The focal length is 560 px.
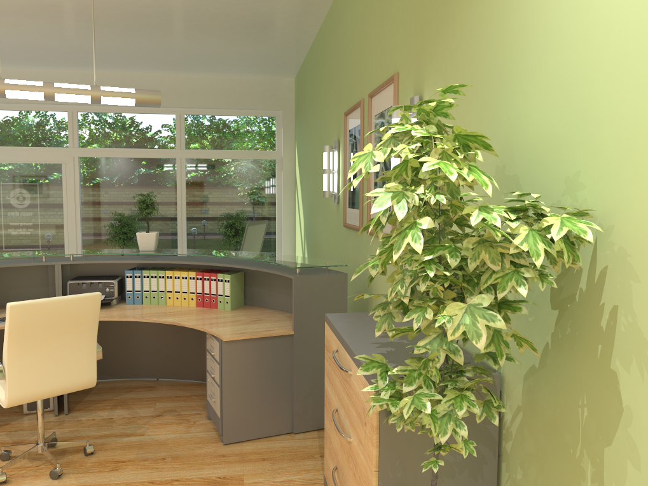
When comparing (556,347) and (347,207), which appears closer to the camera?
(556,347)

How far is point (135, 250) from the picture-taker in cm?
481

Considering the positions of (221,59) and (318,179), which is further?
(221,59)

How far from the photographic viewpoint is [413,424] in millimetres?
1842

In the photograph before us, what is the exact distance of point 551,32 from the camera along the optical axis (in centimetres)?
171

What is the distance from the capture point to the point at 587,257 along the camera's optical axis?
1539mm

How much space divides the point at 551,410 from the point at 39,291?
423cm

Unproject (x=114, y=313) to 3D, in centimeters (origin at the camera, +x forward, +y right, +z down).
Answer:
(429, -159, 53)

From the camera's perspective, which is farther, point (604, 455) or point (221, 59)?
point (221, 59)

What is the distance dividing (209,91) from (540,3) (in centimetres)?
782

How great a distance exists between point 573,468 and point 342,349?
3.73 feet

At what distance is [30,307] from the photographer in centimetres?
298

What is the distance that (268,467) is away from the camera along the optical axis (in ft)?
11.0

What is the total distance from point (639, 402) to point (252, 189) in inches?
328

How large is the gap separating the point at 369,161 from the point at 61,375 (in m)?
2.49

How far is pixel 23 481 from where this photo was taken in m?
3.17

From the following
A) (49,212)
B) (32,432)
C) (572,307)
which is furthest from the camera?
(49,212)

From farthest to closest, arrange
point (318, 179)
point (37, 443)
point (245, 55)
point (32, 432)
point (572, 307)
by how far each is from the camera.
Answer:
point (245, 55)
point (318, 179)
point (32, 432)
point (37, 443)
point (572, 307)

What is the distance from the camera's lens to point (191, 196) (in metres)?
9.21

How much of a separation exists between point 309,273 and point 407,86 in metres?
1.41

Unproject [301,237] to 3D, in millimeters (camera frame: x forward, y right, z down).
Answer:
(8462, -343, -81)

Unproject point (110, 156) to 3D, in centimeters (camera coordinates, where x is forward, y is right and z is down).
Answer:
(895, -339, -137)

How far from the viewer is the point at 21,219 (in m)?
8.85
